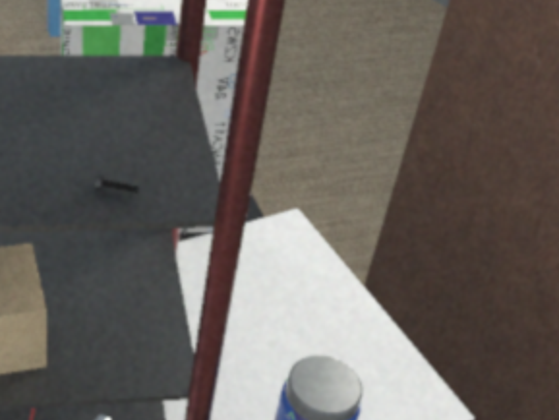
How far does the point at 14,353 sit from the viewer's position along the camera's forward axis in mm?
644

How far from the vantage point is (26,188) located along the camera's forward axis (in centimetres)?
55.5

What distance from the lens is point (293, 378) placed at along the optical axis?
72.1cm

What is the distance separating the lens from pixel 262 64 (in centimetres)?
48.1

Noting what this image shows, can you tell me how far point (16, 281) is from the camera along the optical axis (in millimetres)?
641
